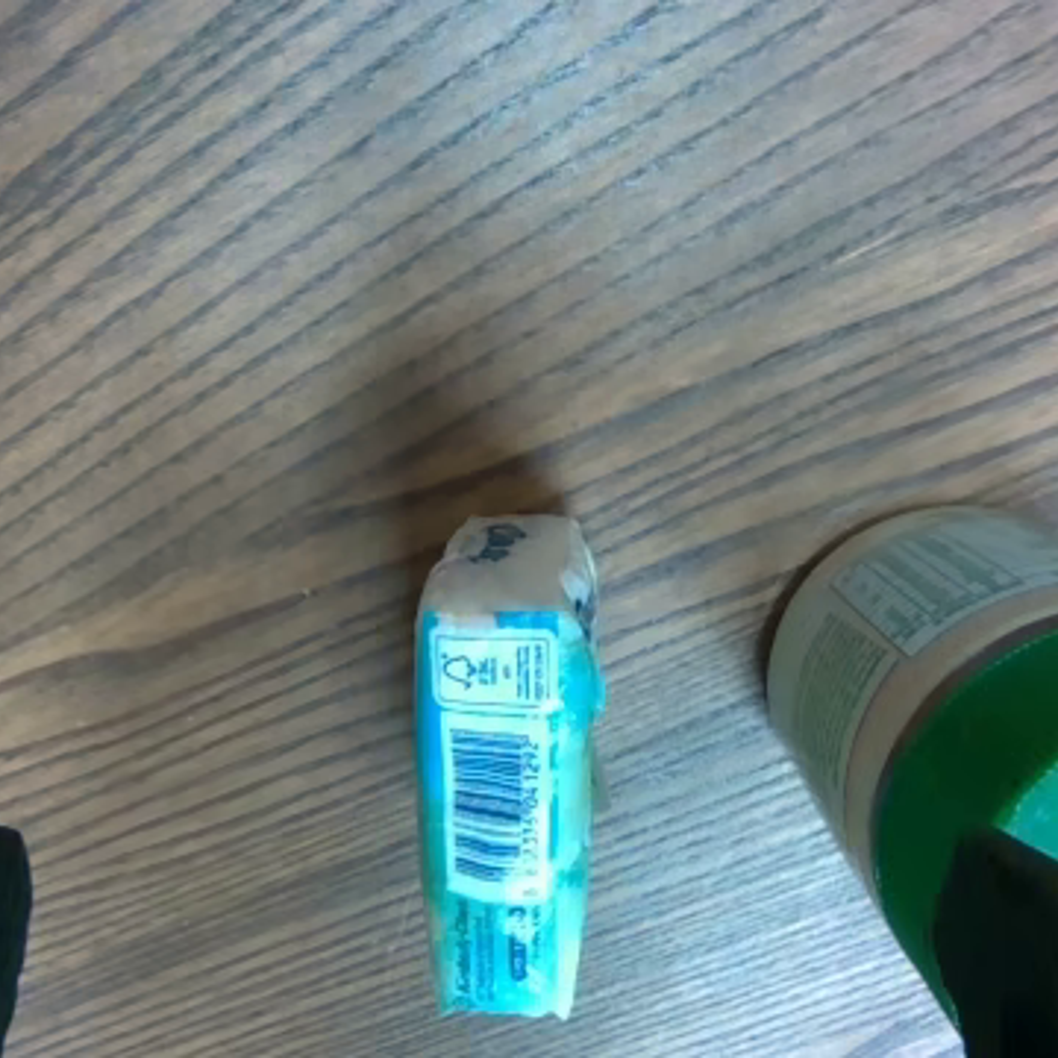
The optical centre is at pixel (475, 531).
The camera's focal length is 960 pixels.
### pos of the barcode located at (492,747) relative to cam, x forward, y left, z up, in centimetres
(14.2, -0.3, -3.2)

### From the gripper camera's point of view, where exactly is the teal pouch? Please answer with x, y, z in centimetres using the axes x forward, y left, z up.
(13.9, -0.6, -2.4)

